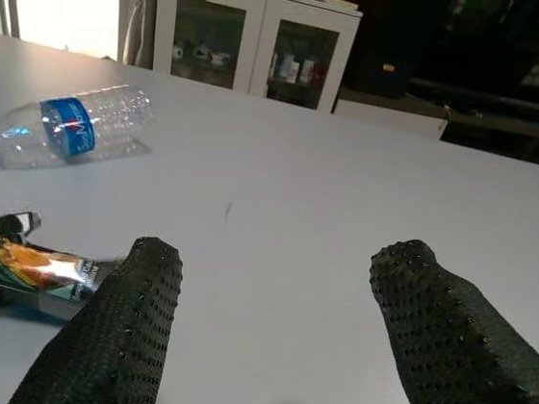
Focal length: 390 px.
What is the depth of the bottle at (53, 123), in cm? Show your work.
True size ≈ 5.2 cm
Edge pixels: (49, 100), (62, 164)
Apparent size = √((62 - 49)² + (164 - 100)²) = 65 px
Depth = focal length × true size / apparent size = 390 × 5.2 / 65 = 31.2 cm
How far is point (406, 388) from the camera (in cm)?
8.4
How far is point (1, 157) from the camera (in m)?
0.295
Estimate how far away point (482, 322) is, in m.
0.066
